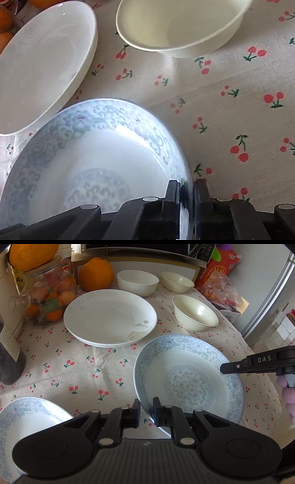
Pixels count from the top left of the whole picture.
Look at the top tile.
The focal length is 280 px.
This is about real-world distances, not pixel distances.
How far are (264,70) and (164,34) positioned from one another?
0.100 m

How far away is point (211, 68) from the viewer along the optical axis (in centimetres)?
21.1

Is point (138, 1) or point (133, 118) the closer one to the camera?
point (133, 118)

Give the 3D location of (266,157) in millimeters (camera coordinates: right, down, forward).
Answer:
(73, 23, 164)

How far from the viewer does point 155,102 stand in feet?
0.731

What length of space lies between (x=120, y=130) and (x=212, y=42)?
85 millimetres

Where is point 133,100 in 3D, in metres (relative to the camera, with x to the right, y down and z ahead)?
(-0.012, -0.016, 0.235)

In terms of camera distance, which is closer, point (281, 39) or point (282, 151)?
point (282, 151)

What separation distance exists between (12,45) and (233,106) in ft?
0.970

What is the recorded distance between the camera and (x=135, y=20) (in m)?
0.227

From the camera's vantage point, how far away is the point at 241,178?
0.166 metres

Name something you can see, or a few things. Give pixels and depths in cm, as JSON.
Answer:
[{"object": "white plate", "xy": [41, 67], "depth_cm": 32.4}, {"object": "blue-patterned deep plate", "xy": [94, 159], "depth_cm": 19.7}]

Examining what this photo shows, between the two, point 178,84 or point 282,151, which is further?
point 178,84

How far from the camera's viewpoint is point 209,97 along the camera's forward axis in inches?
7.90

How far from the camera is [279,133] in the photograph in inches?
6.52

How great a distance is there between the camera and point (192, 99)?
20.8cm

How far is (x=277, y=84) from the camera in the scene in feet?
0.586

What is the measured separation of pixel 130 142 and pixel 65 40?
187mm
